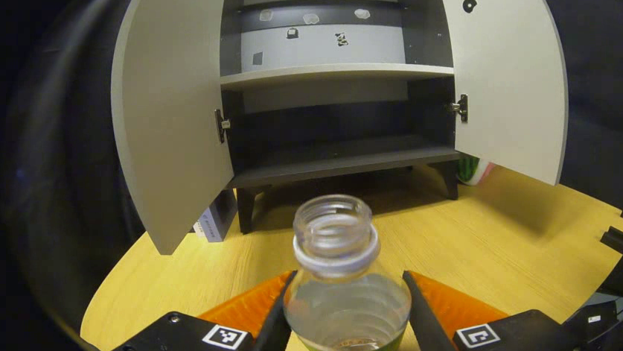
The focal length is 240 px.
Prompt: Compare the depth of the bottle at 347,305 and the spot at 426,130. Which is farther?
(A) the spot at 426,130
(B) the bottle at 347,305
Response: (A) the spot at 426,130

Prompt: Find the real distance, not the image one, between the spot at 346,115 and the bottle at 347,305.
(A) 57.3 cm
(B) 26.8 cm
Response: (A) 57.3 cm

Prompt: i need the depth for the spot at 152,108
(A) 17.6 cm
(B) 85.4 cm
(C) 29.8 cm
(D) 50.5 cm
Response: (A) 17.6 cm

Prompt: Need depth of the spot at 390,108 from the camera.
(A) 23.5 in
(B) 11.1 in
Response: (A) 23.5 in

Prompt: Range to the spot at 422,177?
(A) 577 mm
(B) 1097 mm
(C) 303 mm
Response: (A) 577 mm

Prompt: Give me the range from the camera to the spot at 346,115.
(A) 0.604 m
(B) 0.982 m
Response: (A) 0.604 m

